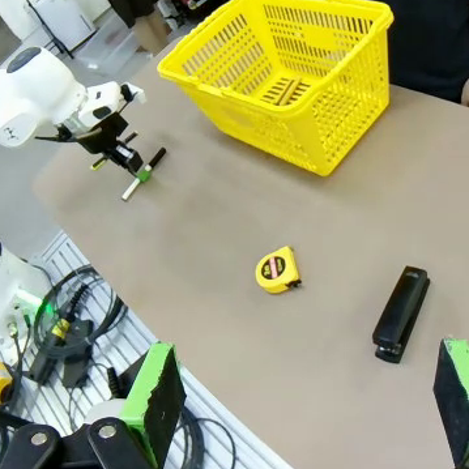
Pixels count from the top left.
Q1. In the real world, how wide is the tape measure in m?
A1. Roughly 0.058 m.

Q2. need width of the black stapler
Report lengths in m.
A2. I'd estimate 0.039 m.

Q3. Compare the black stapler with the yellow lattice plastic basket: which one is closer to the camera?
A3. That's the black stapler.

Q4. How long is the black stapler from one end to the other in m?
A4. I'd say 0.119 m.

